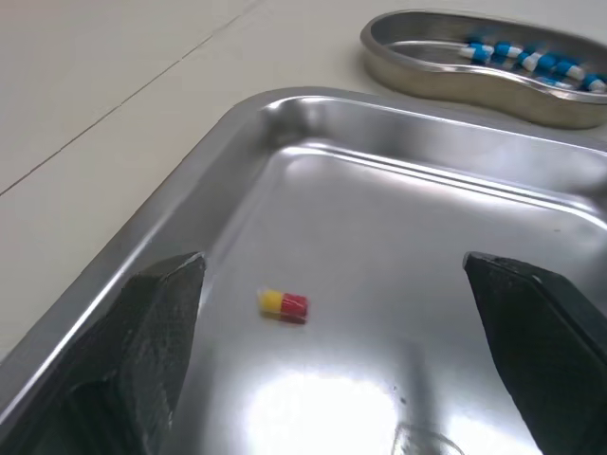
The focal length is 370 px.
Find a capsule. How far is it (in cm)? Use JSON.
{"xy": [284, 302], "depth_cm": 12.5}
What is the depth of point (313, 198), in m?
0.171
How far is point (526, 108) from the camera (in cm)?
21.9
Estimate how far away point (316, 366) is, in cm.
11.8
